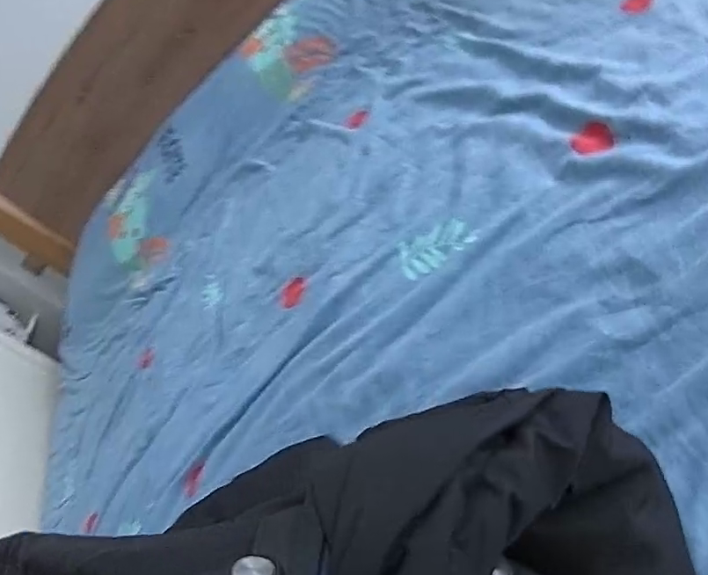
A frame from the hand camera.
(1) Find the real distance, not the image one, between point (382, 140) and point (18, 88). (in millimeters) No need to be exact.
Solution: From point (382, 140) to point (18, 88) it is 1287 millimeters.
(2) From this vantage point, how far off is point (537, 246)? (in millimeters) No need to be exact.
Solution: In camera coordinates, point (537, 246) has a depth of 407 millimeters.
(3) What's the camera's distance to point (18, 88)? (in millimeters) No need to be exact.
Solution: The distance from the camera to point (18, 88) is 1307 millimeters.
(4) Guess how far point (382, 140) is from the lens. (in millimeters) No need to be exact.
Solution: The range from the camera to point (382, 140) is 675 millimeters.
(5) So which is further, point (684, 258) or point (446, 265)?
Solution: Seen from the camera, of point (684, 258) and point (446, 265) the further one is point (446, 265).
